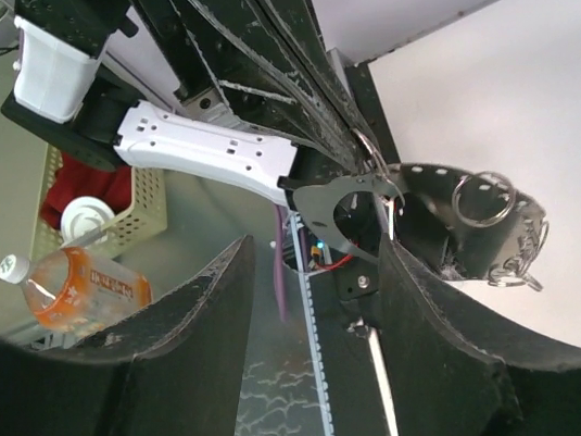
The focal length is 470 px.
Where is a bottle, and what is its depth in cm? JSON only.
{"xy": [84, 293], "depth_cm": 55.8}
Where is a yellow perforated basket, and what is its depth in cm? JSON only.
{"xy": [141, 222], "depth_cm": 70.1}
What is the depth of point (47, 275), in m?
0.553
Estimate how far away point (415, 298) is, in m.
0.095
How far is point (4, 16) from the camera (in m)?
0.588
